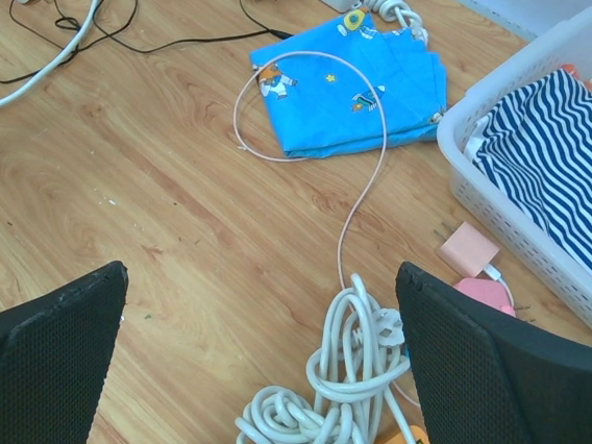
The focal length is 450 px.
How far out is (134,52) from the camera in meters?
0.551

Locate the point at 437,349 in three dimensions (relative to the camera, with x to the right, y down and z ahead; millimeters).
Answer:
(34, 31, 111)

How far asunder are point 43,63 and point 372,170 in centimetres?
42.8

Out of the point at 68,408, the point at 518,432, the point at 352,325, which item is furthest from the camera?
the point at 352,325

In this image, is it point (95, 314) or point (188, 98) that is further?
point (188, 98)

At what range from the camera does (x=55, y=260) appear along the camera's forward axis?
1.476 feet

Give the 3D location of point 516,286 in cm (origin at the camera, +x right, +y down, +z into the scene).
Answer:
(21.5, 6.3, 44.8)

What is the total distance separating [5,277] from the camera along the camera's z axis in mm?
441

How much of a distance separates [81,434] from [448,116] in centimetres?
37.1

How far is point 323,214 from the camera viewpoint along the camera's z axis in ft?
1.557

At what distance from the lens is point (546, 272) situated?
41.7 cm

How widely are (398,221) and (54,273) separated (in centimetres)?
35.6

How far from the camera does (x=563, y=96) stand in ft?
1.493

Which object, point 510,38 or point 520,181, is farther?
point 510,38

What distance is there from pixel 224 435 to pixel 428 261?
0.254 meters

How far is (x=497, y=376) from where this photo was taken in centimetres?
8.2

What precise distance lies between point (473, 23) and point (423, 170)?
9.20 inches

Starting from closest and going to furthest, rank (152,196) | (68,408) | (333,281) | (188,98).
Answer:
1. (68,408)
2. (333,281)
3. (152,196)
4. (188,98)

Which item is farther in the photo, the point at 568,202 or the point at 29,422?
the point at 568,202

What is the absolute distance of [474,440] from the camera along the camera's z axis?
0.091m

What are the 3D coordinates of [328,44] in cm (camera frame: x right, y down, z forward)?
(3.8, -20.8, 52.1)

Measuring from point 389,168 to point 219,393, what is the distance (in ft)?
0.948

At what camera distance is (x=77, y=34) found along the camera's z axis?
542 mm
